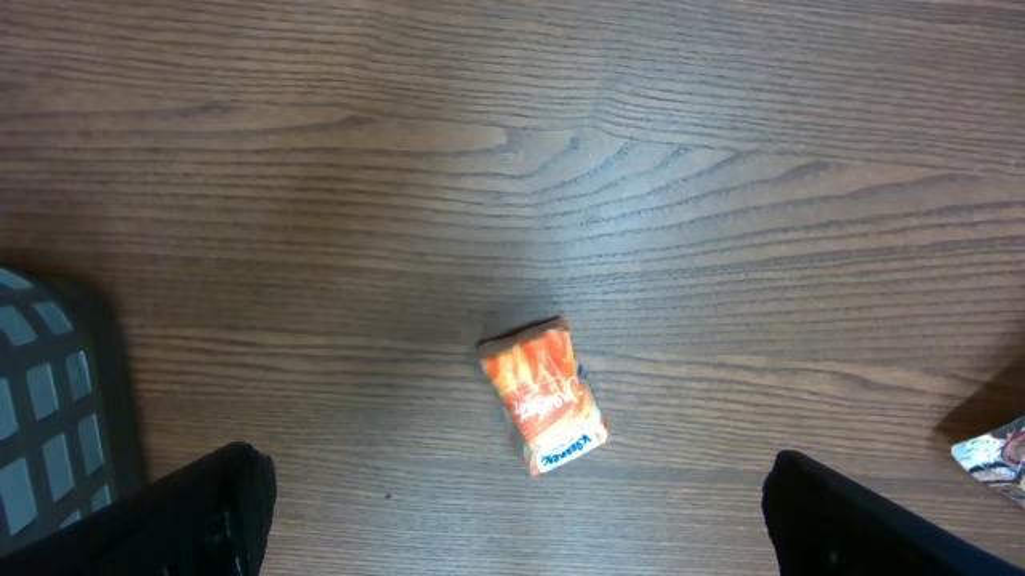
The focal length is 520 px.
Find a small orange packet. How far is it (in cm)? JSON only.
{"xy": [529, 359], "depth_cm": 27.5}
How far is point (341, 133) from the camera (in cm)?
28.2
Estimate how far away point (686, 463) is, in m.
0.322
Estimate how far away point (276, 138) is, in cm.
28.0
